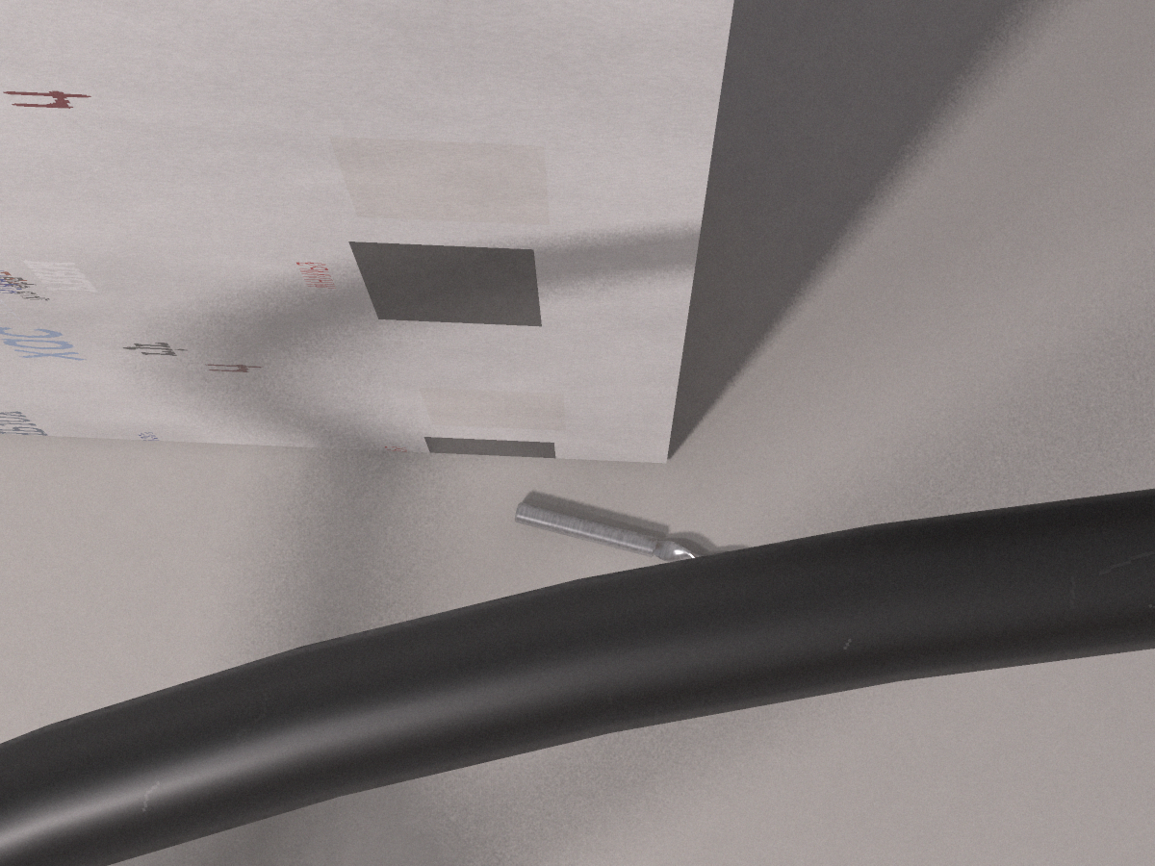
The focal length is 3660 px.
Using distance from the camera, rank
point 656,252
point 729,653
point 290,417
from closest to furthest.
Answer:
1. point 729,653
2. point 656,252
3. point 290,417

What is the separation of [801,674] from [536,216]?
0.234 feet

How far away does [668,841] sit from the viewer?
55.4cm

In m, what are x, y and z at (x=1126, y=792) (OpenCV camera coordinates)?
(0.083, 0.054, 0.555)

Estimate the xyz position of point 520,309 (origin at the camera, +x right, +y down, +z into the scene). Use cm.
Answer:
(-0.7, -1.4, 42.0)

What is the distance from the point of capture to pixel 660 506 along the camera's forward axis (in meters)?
0.561

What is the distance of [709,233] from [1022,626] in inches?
10.39

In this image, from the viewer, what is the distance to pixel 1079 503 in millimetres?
311

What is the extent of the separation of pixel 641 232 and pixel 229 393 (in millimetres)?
146

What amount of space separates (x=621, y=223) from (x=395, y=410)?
15.3 centimetres

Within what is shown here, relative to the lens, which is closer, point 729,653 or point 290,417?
point 729,653

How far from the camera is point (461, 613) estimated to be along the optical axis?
31.6 centimetres

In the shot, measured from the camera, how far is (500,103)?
0.311 metres

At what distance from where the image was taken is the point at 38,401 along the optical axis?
1.713 feet

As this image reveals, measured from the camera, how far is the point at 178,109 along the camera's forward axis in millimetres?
320

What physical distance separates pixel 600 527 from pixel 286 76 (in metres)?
0.258

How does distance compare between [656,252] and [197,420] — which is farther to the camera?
[197,420]

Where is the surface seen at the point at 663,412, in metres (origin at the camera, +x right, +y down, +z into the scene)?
(0.012, -0.003, 0.503)

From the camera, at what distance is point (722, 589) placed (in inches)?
12.17

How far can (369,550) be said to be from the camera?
0.560m

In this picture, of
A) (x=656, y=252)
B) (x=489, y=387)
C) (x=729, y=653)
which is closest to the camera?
(x=729, y=653)

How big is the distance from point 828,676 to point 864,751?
9.80 inches

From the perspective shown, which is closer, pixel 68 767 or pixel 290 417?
pixel 68 767
